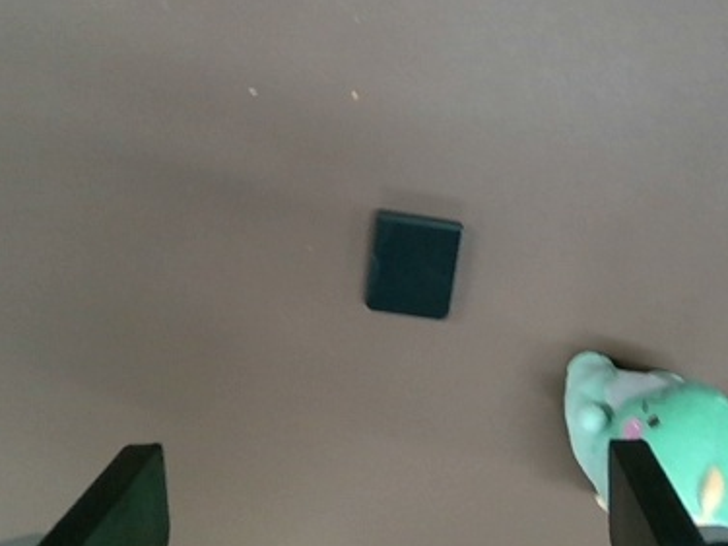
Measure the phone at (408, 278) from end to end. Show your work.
Actual span ≈ 8.7 cm
Opposite edges: (403, 316), (419, 216)
Span in the image = √((419 − 403)² + (316 − 216)²) = 101 px
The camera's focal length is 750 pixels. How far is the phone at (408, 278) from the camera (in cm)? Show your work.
Distance = focal length × actual span / span in the image = 750 × 8.7 / 101 = 64.6 cm
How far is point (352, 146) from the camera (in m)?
0.627
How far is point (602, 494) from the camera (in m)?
0.563
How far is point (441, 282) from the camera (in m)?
0.636
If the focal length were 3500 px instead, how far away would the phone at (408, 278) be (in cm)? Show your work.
Distance = focal length × actual span / span in the image = 3500 × 8.7 / 101 = 301.5 cm
